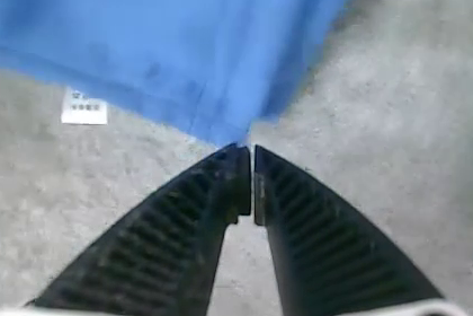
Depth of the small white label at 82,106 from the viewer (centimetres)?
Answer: 20 centimetres.
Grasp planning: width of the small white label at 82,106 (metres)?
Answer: Just about 0.02 metres.
